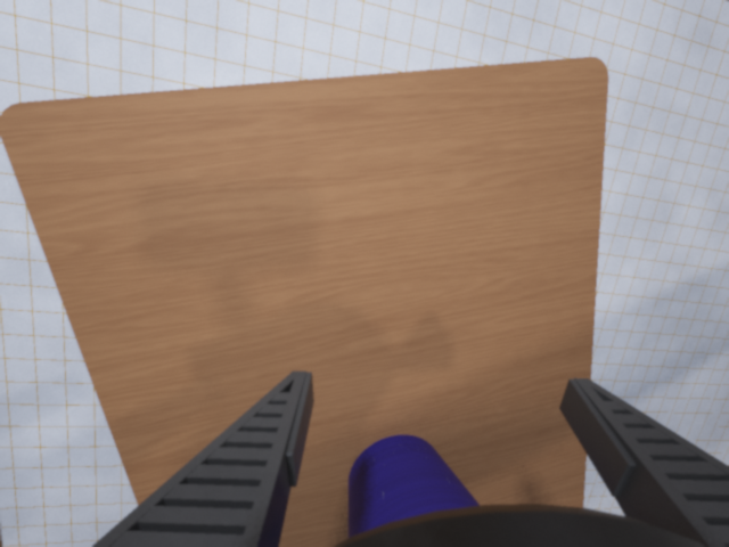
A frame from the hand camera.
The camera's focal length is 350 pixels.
Which is further off, pixel (5, 97) or pixel (57, 435)?
pixel (57, 435)
In this picture, how far from the camera is the cup seen at (401, 483)? (in centimeters) Digits only.
18
Estimate the distance between the camera and pixel (546, 192). (in centimeters) Digits only.
20
Which one is less deep in the scene, pixel (39, 114) or pixel (543, 409)?
pixel (39, 114)
